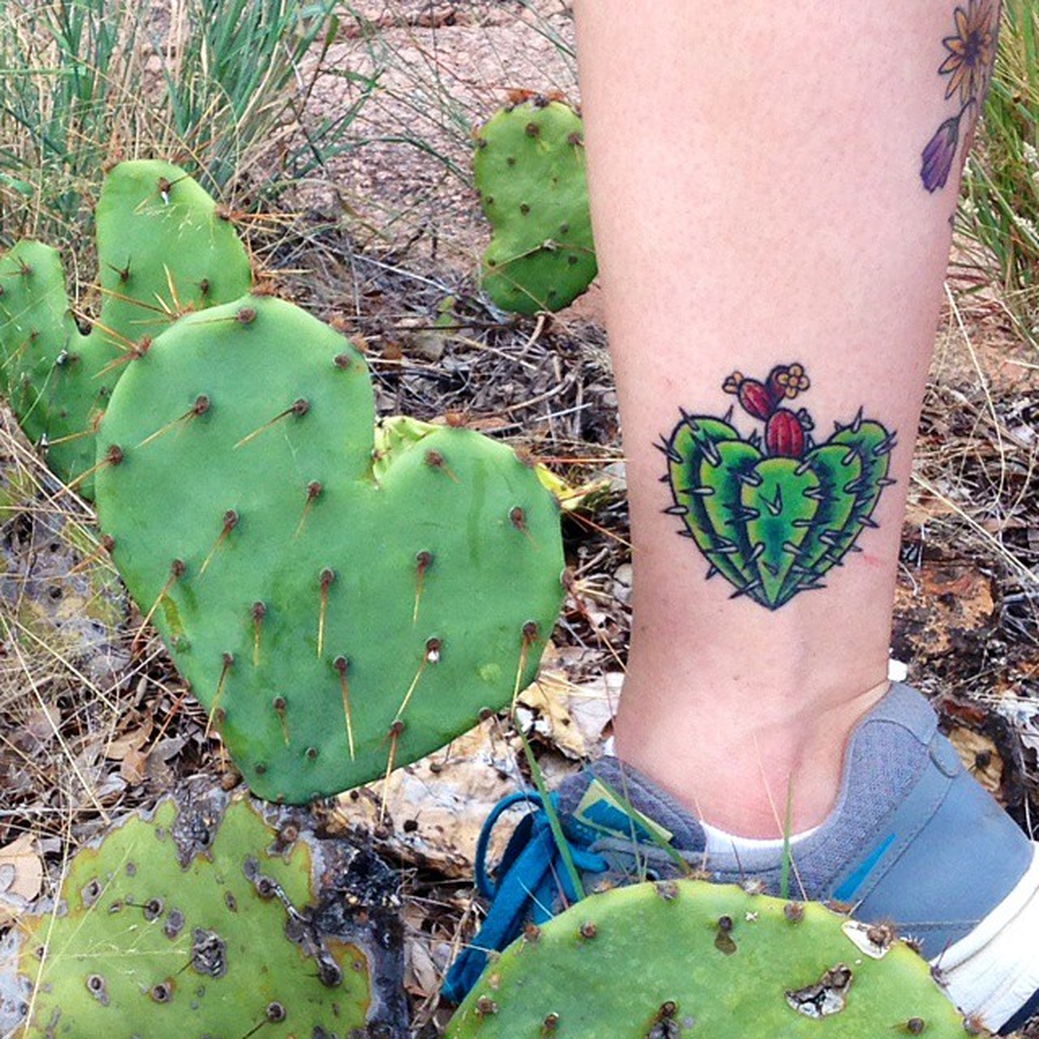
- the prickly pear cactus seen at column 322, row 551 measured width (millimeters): 170
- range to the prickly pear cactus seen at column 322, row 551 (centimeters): 70.3
